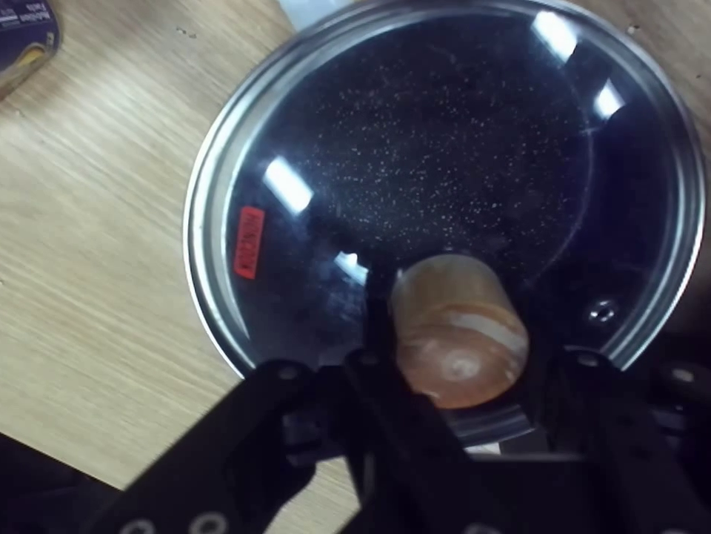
Camera-wise, the little red rectangular sticker at (248,242) or point (575,386), which is closer?
It looks like point (575,386) is nearer.
Give me the range from the camera to point (168,227).
Roughly 11.0 in from the viewpoint.
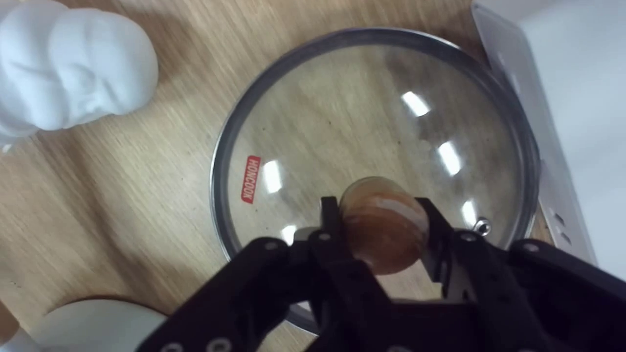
Camera-wise, the brown knob at (386,244) or point (111,79), which is closer?
It looks like the brown knob at (386,244) is nearer.
Give me the range from the camera to the lid at (318,112).
Roughly 8.7 in from the viewpoint.
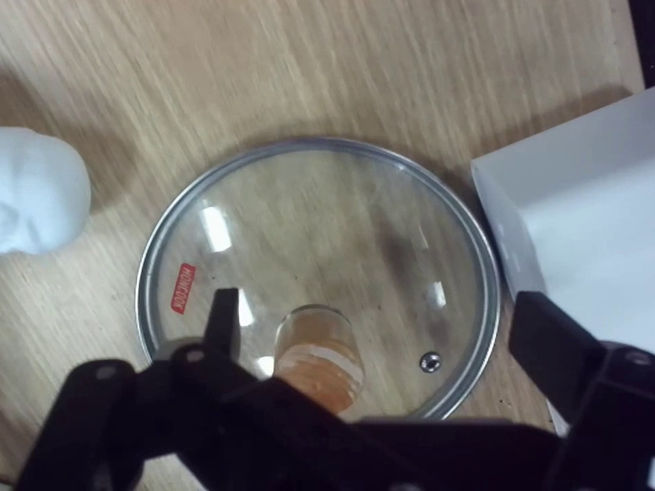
Camera-wise, the brownish knob at (321,368) or point (590,96), which is closer?
It looks like the brownish knob at (321,368) is nearer.
Give me the range from the camera to point (441,50).
Roughly 8.7 in from the viewpoint.
